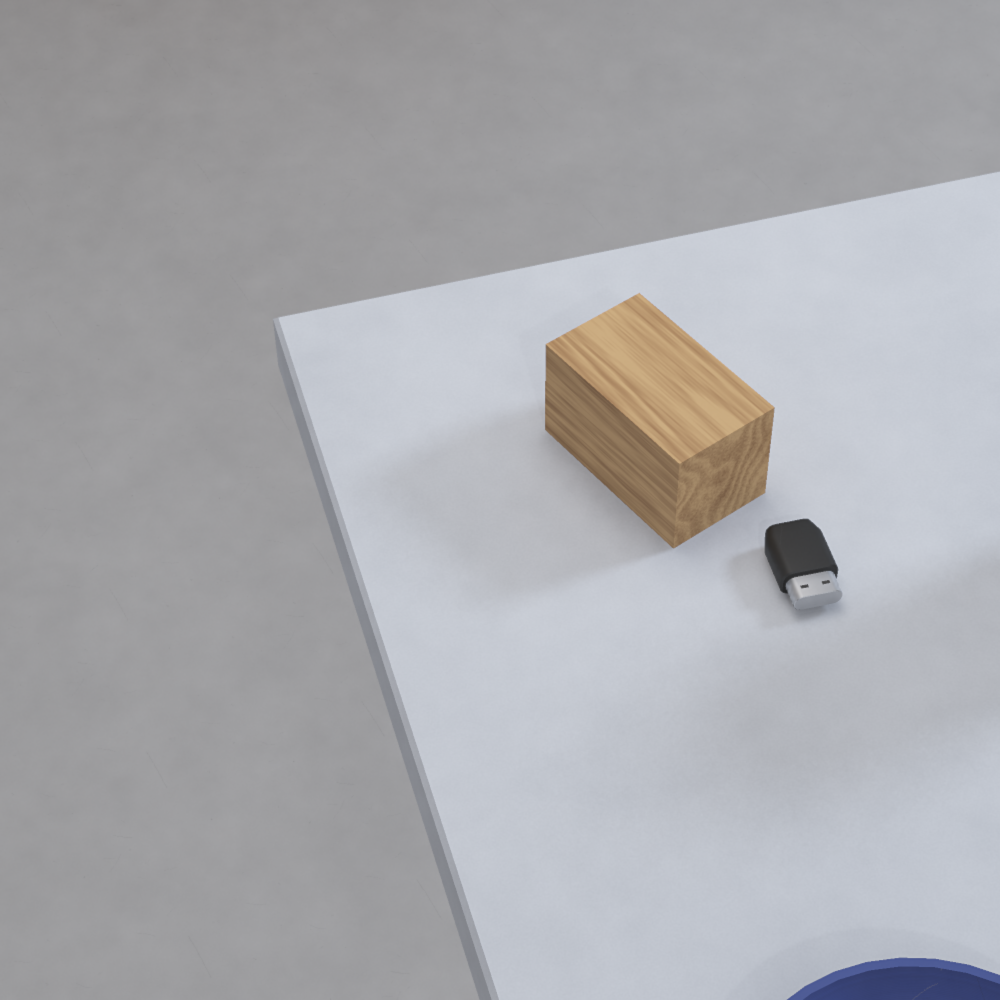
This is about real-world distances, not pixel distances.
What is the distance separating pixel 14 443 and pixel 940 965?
1531 mm

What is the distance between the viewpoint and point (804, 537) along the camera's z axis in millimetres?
840

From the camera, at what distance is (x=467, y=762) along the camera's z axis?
79.1 cm

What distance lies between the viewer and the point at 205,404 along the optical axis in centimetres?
214.3

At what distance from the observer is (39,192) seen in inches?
92.20

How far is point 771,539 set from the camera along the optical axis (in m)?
0.841

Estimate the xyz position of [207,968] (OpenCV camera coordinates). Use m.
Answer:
(-0.218, 0.350, 1.751)

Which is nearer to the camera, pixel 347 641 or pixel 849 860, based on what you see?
pixel 849 860

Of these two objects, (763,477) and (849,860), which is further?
(763,477)

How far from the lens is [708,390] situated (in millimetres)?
843

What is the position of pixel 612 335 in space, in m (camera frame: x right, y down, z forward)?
(0.041, -0.060, 0.862)

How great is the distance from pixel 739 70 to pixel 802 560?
66.99 inches

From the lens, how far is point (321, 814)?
1.842 meters

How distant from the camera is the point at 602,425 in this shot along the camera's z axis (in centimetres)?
85.3

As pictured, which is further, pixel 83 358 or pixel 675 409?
pixel 83 358

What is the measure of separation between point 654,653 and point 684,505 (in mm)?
56

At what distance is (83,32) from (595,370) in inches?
70.56
